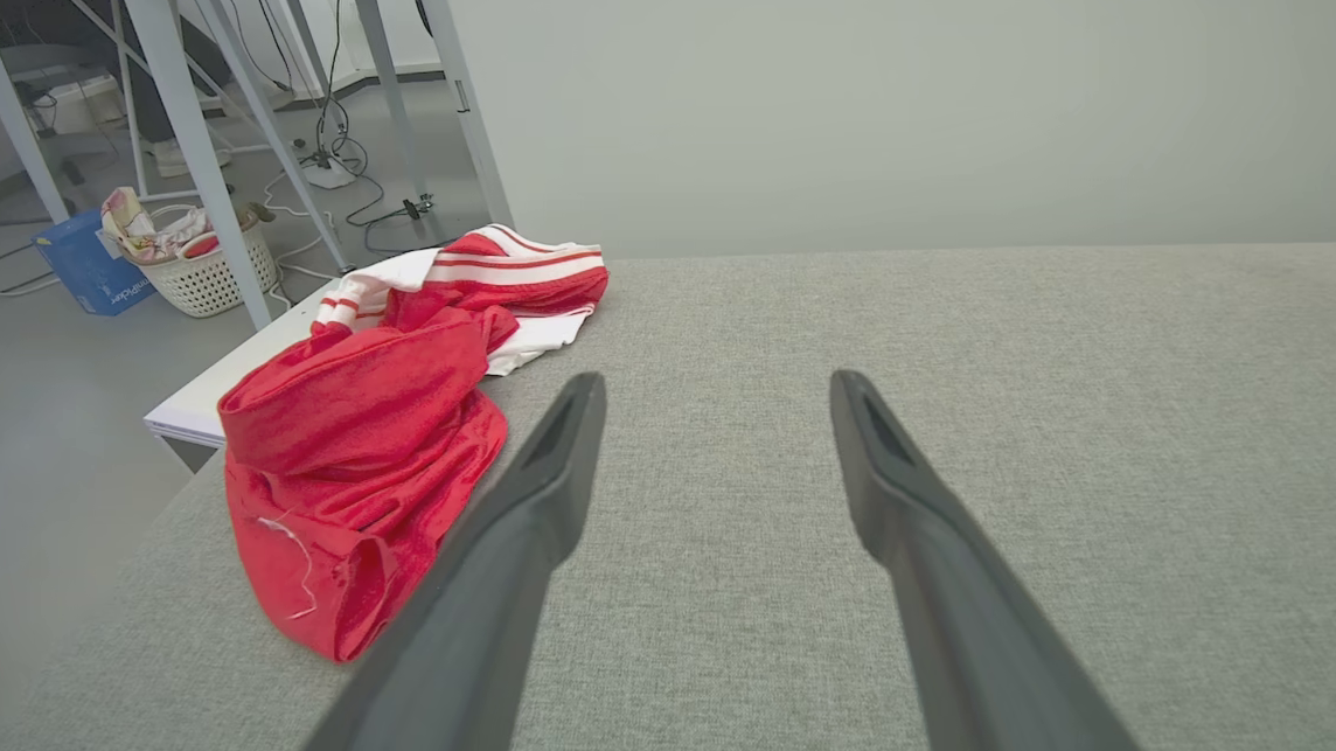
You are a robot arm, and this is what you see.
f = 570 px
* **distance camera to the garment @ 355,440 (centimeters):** 26.0
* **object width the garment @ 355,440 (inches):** 4.2
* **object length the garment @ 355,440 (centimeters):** 23.8
